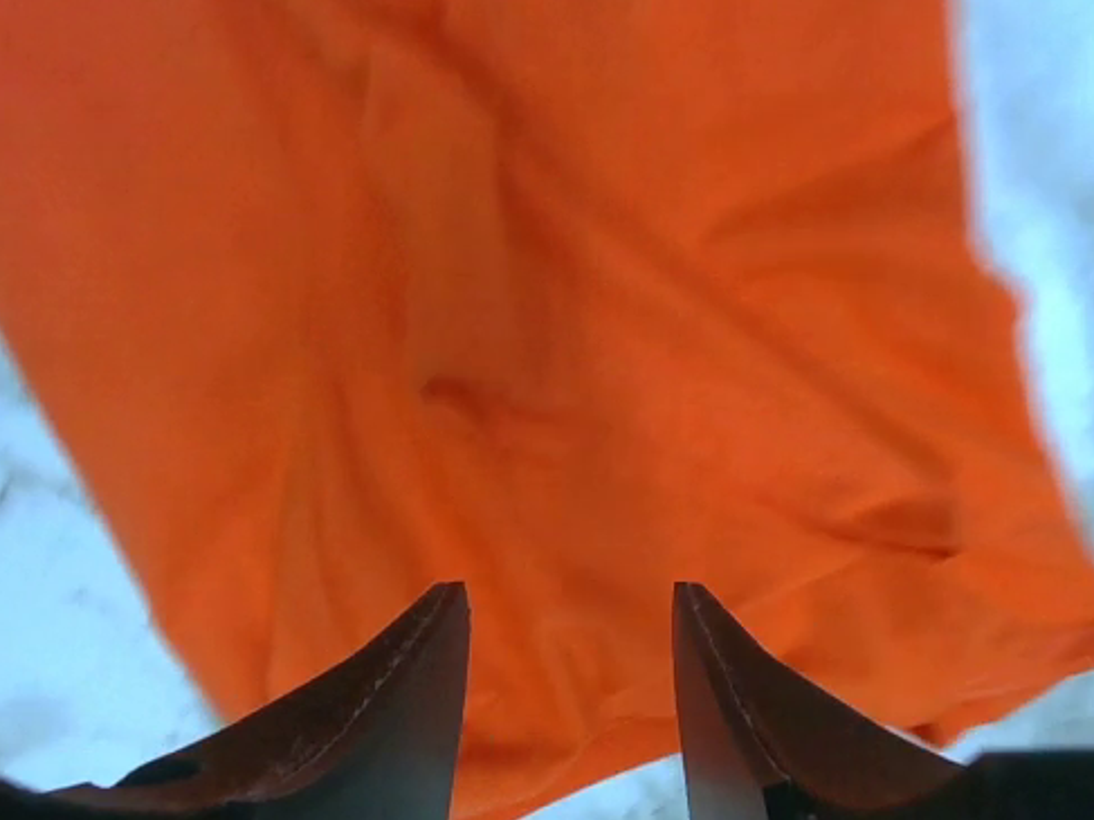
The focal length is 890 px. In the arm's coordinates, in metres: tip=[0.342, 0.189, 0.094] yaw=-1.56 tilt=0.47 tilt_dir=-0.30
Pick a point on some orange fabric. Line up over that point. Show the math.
Orange fabric: pixel (531, 270)
Where the gripper would land: (532, 453)
Offset right in the picture ≈ 0.001 m
Offset up in the picture ≈ 0.043 m
Picture right, in the arm's axes = (cos(yaw), sin(yaw)) = (cos(-1.56), sin(-1.56)) = (0.011, -1.000)
Picture up, in the arm's axes = (-sin(yaw), cos(yaw)) = (1.000, 0.011)
Move = offset right × picture right + offset up × picture up = 0.001 × (0.011, -1.000) + 0.043 × (1.000, 0.011) = (0.043, -0.001) m
Goal = tip + move = (0.342, 0.189) + (0.043, -0.001) = (0.385, 0.188) m
Length of the move = √(0.043² + (-0.001)²) = 0.043 m
Lined up already (within 0.02 m)? 0.043 ≥ 0.02, so no
